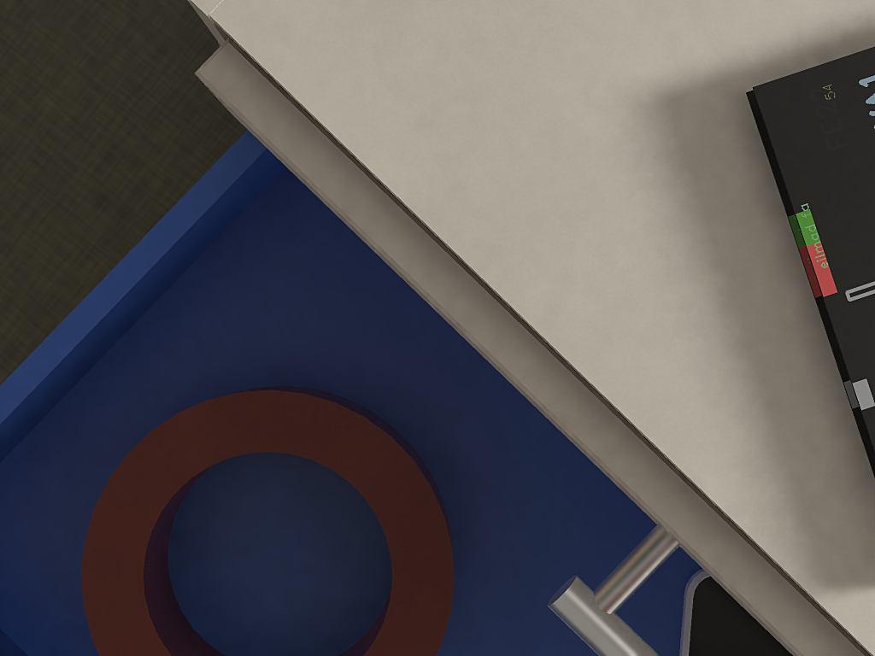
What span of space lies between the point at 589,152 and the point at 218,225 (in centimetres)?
18.7

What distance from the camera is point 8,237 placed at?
0.85 metres

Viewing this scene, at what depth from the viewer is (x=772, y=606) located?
411mm

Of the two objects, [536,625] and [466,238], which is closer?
[466,238]

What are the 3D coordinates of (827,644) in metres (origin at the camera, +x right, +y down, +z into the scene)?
(0.093, 0.075, 0.411)

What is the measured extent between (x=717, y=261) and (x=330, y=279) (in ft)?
0.66

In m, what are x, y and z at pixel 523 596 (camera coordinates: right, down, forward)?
(0.029, 0.089, 0.574)

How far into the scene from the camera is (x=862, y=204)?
0.39 metres

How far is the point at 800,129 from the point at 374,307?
0.21 metres

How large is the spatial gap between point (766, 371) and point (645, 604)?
193 mm

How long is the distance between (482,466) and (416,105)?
20.1 cm

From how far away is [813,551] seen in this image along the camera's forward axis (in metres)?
0.40

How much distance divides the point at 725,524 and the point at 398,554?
0.14 m

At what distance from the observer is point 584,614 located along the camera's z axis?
17.46 inches

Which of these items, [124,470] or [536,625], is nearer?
[124,470]

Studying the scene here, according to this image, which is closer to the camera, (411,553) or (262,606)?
(411,553)

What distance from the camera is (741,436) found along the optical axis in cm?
40.0

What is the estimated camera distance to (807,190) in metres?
0.39

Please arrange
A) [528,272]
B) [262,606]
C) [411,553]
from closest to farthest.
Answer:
1. [528,272]
2. [411,553]
3. [262,606]

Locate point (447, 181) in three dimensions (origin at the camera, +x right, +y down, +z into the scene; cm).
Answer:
(0.2, -3.4, 40.0)

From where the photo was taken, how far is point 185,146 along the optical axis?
0.85 m

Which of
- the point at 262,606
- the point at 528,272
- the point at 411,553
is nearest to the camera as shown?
the point at 528,272

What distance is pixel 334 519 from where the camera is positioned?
0.57 meters
